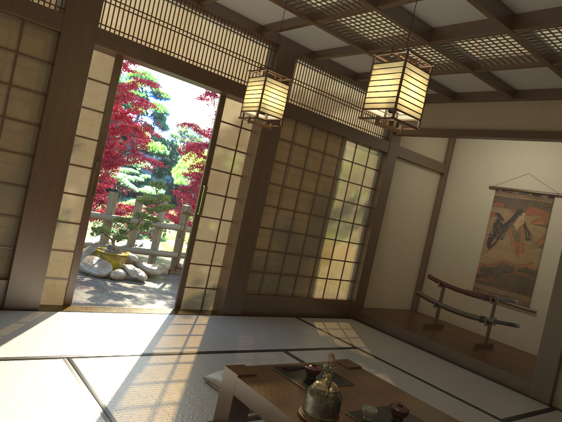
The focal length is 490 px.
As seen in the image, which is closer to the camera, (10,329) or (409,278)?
(10,329)

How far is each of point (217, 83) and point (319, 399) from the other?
3.34 meters

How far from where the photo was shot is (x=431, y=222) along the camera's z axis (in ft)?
23.9

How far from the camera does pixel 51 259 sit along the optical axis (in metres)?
4.19

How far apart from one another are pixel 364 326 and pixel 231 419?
148 inches

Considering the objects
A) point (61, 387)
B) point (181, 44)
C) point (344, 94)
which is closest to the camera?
point (61, 387)

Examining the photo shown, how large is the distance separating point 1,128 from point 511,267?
591 cm

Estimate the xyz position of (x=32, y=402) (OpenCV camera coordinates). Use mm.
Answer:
(-1292, 993, 2526)

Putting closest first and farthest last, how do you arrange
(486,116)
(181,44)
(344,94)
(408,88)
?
(408,88)
(181,44)
(486,116)
(344,94)

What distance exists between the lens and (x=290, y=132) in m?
5.45

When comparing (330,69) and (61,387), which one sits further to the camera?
(330,69)

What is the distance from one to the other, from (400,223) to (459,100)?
1.92 meters

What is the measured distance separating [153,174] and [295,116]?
646 centimetres

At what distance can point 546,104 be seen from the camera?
16.3 ft

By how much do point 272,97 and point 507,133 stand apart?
3.10 metres

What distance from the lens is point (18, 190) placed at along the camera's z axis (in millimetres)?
3858

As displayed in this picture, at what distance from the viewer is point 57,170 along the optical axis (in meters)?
3.92

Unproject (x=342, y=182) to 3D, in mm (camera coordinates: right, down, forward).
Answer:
(762, -352, 6059)

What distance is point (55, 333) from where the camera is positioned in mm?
3551

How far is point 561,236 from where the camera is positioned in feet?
19.5

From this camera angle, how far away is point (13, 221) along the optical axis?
3.87 metres

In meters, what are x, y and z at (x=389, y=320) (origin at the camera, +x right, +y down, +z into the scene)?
(1.36, 1.38, 6.11)

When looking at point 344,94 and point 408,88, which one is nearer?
point 408,88
